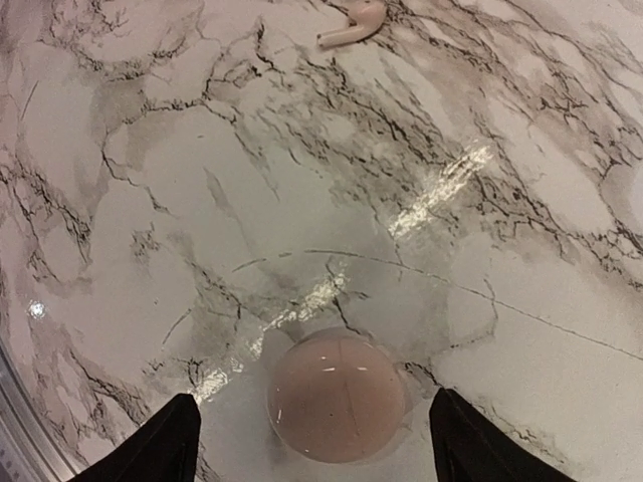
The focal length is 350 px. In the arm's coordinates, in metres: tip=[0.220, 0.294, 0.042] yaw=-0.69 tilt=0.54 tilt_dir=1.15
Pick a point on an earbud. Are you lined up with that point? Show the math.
Earbud: pixel (367, 14)
Where the gripper would land: (322, 399)
Error right in the image ≈ 0.020 m
Error up in the image ≈ 0.144 m
Image right, in the arm's axes = (cos(yaw), sin(yaw)) = (cos(-0.69), sin(-0.69)) = (0.771, -0.637)
Image up, in the arm's axes = (-sin(yaw), cos(yaw)) = (0.637, 0.771)
Move = error right * image right + error up * image up = 0.020 * (0.771, -0.637) + 0.144 * (0.637, 0.771) = (0.107, 0.098) m
New position = tip + move = (0.220, 0.294) + (0.107, 0.098) = (0.327, 0.392) m
Length of the move = sqrt(0.107^2 + 0.098^2) = 0.145 m
Lined up (within 0.02 m)? 0.145 >= 0.02, so no
